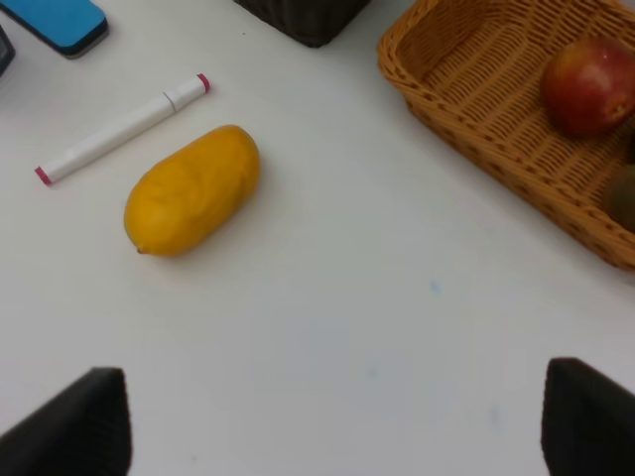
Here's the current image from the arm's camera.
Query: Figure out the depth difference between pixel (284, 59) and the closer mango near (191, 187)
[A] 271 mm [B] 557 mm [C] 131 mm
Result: C
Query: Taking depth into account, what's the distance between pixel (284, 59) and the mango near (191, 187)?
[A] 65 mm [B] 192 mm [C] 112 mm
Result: B
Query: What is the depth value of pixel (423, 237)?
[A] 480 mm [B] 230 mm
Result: A
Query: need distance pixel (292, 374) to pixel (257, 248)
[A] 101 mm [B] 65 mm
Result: A
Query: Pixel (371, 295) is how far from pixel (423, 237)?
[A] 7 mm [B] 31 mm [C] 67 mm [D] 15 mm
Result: C
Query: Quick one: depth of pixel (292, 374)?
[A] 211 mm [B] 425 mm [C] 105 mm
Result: B
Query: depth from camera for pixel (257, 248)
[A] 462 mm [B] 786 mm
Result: A
